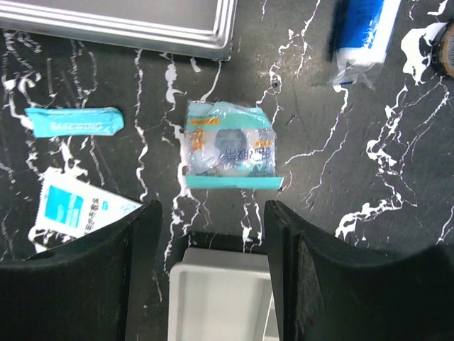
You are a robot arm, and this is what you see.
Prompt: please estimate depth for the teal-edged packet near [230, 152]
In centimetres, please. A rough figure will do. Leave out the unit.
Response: 22

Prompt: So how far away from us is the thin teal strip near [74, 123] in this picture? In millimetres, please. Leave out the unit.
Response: 222

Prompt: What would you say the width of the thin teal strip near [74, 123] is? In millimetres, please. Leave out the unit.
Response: 21

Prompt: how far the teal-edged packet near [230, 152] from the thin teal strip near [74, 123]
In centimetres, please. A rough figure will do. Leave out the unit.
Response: 13

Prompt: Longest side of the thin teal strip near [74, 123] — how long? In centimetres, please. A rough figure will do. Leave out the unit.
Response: 8

